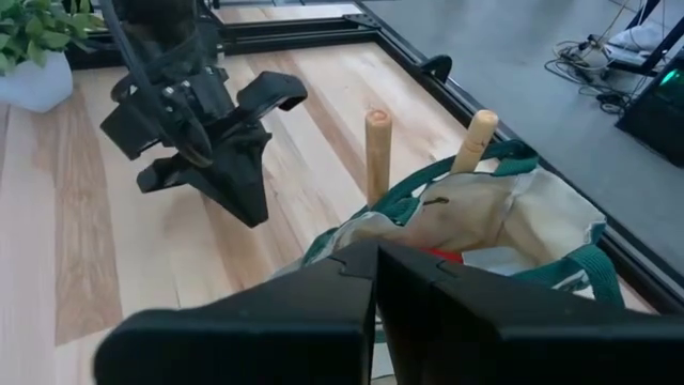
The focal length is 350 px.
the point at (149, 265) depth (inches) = 12.6
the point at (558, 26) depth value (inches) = 145.3
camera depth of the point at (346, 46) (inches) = 26.5
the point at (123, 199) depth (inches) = 14.4
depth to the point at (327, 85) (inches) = 22.5
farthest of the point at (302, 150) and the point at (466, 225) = point at (302, 150)
